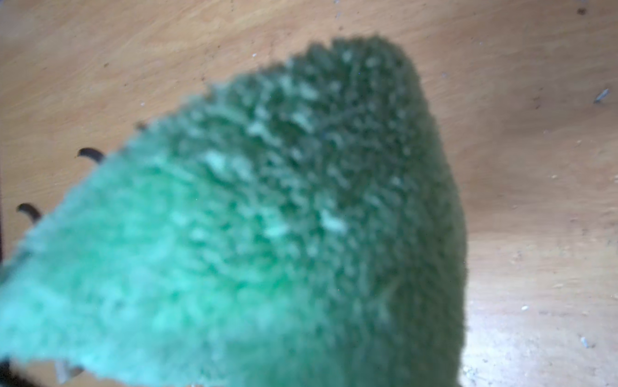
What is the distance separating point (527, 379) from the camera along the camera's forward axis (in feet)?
0.62

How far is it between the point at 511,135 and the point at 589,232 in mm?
70

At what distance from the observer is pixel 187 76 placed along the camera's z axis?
35.8cm

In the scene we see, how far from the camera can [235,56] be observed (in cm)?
31.8

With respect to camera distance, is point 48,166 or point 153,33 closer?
point 153,33

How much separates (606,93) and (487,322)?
0.15 metres

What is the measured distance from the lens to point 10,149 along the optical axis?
607 mm

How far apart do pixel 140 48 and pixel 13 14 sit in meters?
0.37

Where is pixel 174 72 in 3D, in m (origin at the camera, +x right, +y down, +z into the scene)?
(-0.148, -0.129, 0.370)

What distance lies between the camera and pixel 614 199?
6.31 inches

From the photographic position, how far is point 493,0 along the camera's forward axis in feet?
0.62

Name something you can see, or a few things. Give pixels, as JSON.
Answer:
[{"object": "green rag", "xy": [284, 239]}]

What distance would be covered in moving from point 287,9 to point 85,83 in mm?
346

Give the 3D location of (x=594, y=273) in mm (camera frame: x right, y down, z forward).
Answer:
(171, 45, 168)

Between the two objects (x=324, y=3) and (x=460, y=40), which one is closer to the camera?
(x=460, y=40)

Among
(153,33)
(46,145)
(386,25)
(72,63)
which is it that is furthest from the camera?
(46,145)

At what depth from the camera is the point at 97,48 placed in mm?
455

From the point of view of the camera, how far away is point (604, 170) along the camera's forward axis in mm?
162
